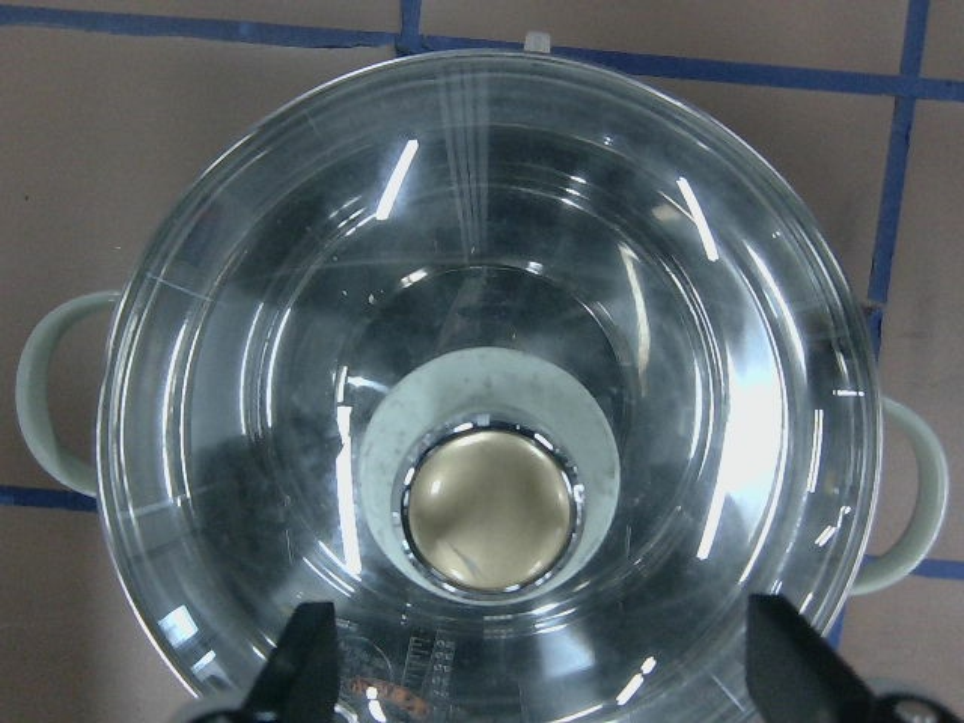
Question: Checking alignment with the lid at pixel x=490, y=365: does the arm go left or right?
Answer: left

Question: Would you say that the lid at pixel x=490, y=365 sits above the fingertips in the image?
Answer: yes

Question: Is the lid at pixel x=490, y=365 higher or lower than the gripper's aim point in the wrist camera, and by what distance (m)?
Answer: 0.054 up

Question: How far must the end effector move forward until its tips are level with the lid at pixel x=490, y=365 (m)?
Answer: 0.031

